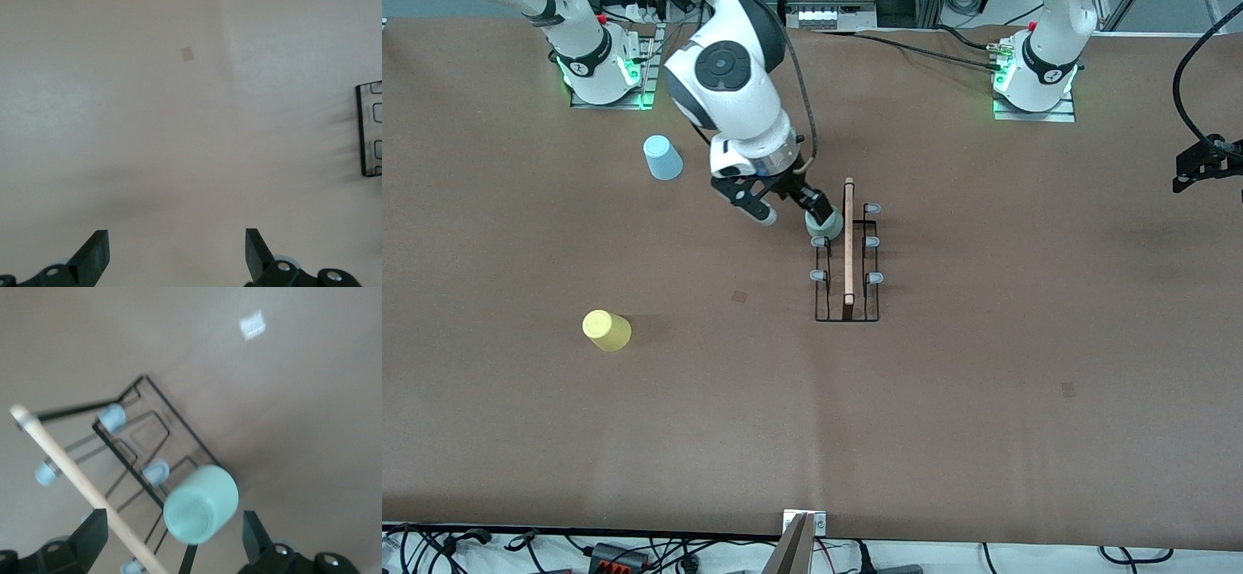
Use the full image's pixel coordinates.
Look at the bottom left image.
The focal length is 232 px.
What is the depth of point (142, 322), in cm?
33.8
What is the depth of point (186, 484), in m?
0.261
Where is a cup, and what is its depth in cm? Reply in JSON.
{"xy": [203, 502], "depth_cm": 24.0}
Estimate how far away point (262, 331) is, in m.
0.307
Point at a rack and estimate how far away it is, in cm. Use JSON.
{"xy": [149, 416], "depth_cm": 37.1}
